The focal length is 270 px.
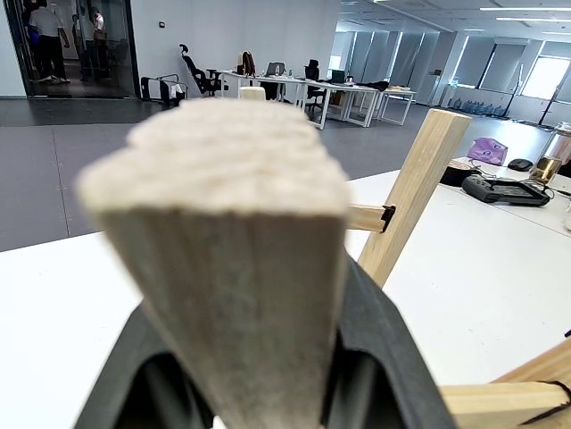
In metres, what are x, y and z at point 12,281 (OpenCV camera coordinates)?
(-0.290, 0.062, 0.287)

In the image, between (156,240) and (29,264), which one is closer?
(156,240)

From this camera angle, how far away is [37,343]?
235 millimetres

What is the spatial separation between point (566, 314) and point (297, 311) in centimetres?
48.7

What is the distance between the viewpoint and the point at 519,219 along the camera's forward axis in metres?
0.60

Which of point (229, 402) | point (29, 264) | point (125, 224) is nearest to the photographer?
point (125, 224)

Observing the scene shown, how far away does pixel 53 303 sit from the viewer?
0.893 feet

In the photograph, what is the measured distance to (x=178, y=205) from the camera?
0.129 ft

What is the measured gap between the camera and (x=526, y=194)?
27.10 inches

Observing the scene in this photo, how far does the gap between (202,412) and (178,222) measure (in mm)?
51

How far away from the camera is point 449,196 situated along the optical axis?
2.200 ft

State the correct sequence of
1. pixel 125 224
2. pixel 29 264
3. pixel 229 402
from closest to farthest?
pixel 125 224
pixel 229 402
pixel 29 264

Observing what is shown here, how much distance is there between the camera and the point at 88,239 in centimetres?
36.3

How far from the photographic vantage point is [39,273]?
0.993 ft

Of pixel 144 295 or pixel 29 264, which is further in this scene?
pixel 29 264

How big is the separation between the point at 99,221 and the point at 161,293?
0.01m

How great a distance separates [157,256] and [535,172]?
120.3 cm

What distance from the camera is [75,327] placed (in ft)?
0.83

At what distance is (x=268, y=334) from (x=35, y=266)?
382mm

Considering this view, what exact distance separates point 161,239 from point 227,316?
0.062ft

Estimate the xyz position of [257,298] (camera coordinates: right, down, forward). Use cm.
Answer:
(-0.4, 1.3, 4.8)

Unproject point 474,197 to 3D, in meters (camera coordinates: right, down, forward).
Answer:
(0.482, -0.067, 0.678)

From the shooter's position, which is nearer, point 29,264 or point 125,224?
point 125,224
